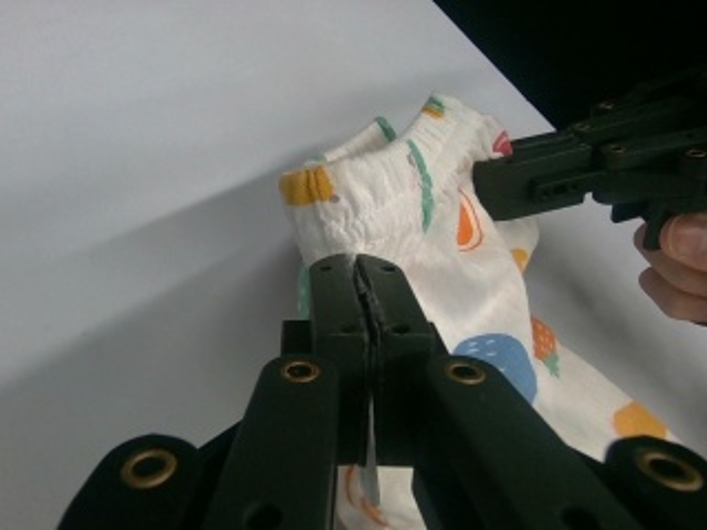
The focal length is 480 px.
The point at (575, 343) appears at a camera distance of 24.6 centimetres.
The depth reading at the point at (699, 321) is 23.3 centimetres.
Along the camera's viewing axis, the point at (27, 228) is 12.4 centimetres out.
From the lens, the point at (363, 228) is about 12.6 centimetres away.
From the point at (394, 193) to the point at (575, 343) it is 15.8 centimetres.
